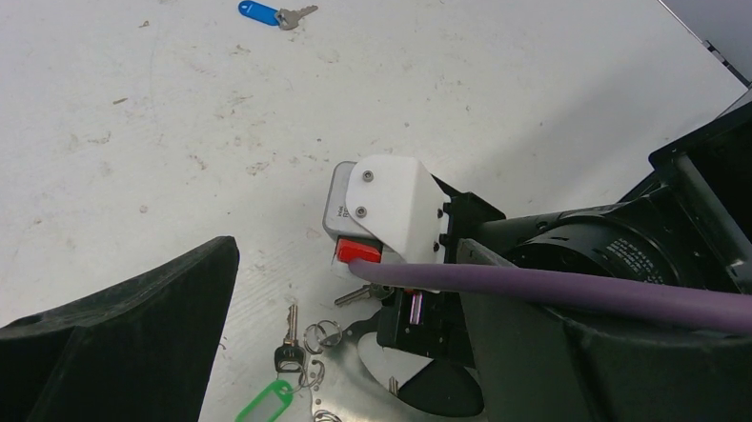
lateral delta fingertips to the blue-tagged key at pixel (273,12)
(in millimetres) Answer: left: 93 mm
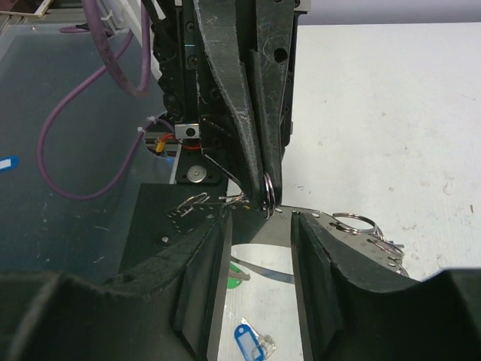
lateral delta fingertips to the blue-tagged key at pixel (249,340)
(in millimetres) Answer: left: 17 mm
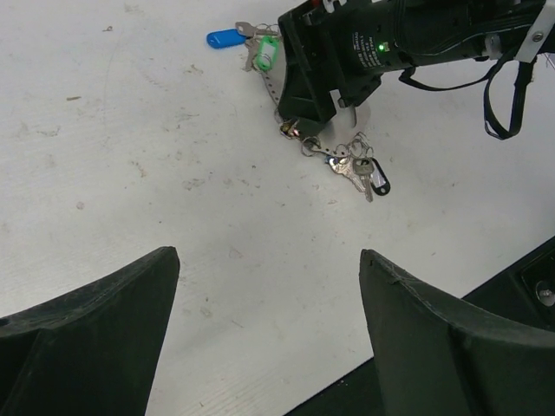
lateral delta fingertips to the blue tag at pixel (224,39)
(in millimetres) Answer: left: 64 mm
